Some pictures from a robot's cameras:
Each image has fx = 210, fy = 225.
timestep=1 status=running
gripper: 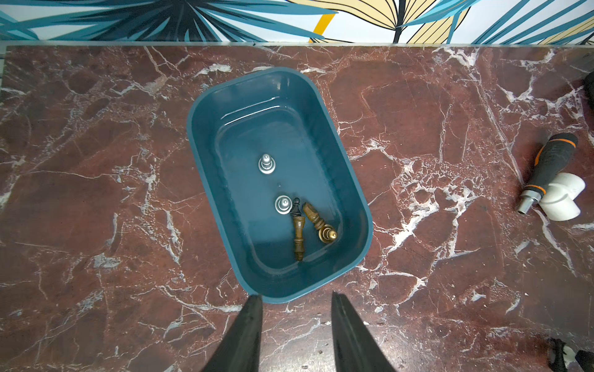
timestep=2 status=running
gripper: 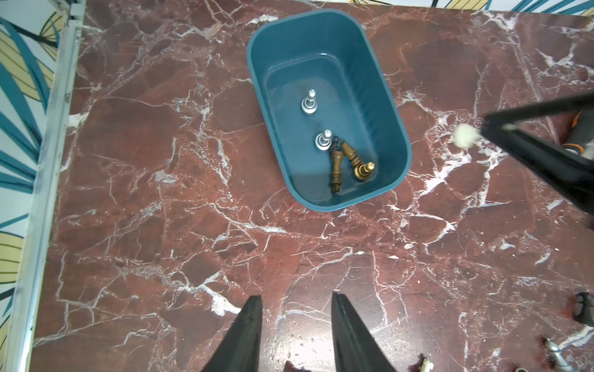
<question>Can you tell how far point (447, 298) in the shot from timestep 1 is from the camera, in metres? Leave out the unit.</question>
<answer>0.306</answer>
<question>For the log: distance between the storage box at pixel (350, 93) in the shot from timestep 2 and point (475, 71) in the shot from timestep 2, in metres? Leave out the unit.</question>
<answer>0.237</answer>
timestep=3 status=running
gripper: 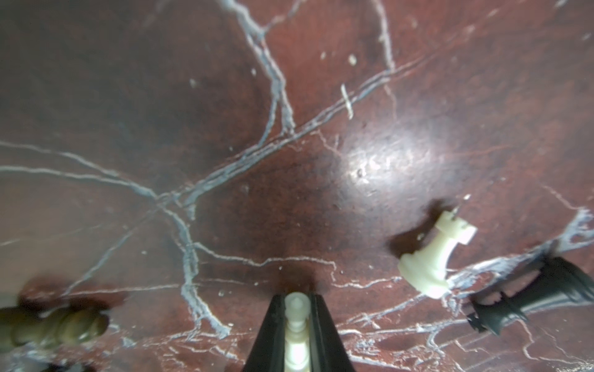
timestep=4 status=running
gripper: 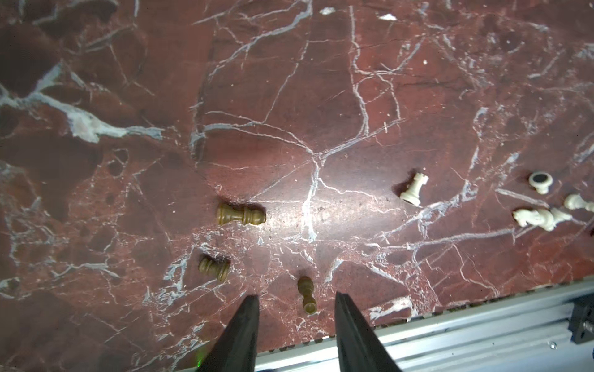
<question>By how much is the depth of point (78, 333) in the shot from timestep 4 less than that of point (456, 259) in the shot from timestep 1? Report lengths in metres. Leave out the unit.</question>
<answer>0.114</answer>
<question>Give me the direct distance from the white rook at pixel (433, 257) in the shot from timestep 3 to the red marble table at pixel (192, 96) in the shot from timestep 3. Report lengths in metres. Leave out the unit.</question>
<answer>0.096</answer>
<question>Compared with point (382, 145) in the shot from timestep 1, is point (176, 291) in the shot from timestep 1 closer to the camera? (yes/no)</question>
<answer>Yes</answer>
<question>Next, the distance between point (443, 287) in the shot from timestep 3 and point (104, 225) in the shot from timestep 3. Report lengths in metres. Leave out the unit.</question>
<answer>0.126</answer>
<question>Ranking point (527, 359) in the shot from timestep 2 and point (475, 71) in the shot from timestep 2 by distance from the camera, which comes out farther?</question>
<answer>point (475, 71) in the shot from timestep 2</answer>
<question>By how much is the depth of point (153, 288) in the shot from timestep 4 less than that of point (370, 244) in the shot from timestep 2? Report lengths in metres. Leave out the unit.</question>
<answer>0.102</answer>
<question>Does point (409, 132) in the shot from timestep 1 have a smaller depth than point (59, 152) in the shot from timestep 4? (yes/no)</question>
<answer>No</answer>
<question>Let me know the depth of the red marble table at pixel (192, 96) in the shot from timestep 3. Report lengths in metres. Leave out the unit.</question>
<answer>0.059</answer>
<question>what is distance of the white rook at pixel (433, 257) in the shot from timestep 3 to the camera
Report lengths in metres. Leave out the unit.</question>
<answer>0.077</answer>
